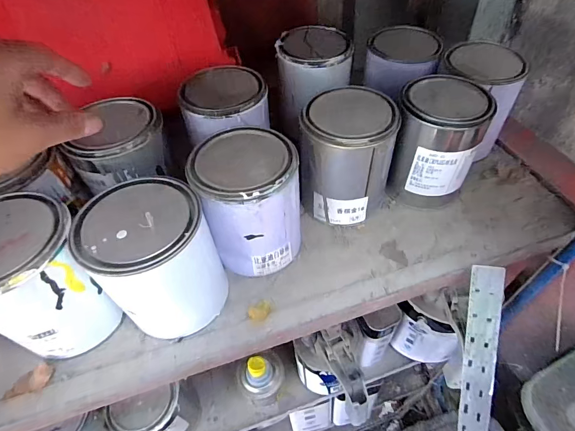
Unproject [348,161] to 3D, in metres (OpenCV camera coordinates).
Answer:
(0.066, -0.057, 0.372)

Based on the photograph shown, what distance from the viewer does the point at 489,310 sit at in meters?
0.369

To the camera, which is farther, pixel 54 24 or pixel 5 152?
pixel 54 24

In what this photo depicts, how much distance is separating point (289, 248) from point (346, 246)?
0.254 ft

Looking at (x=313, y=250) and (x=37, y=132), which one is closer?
(x=37, y=132)

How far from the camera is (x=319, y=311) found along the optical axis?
36.5 centimetres

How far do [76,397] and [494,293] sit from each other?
427 millimetres

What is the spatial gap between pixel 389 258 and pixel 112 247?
291mm

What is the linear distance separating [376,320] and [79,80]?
0.467 metres

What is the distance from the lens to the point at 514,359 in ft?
2.997

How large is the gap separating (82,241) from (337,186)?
0.255 metres

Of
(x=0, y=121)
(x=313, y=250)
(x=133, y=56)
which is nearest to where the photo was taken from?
(x=0, y=121)

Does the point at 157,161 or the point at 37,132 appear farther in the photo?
the point at 157,161

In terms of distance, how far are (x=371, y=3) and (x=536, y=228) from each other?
47.8 cm

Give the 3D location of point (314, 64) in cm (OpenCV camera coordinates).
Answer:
(3.6, -19.6, 45.8)

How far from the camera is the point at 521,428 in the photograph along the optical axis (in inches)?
31.14

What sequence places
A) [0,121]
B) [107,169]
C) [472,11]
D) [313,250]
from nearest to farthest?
1. [0,121]
2. [107,169]
3. [313,250]
4. [472,11]

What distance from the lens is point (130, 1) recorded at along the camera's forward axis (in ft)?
1.546

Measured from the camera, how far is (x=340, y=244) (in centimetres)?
42.3

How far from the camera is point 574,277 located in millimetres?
703

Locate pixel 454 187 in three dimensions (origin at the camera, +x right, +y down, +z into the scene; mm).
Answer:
(209, -35, 429)

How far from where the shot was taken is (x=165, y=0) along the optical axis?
0.476 meters

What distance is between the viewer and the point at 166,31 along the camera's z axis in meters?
0.487
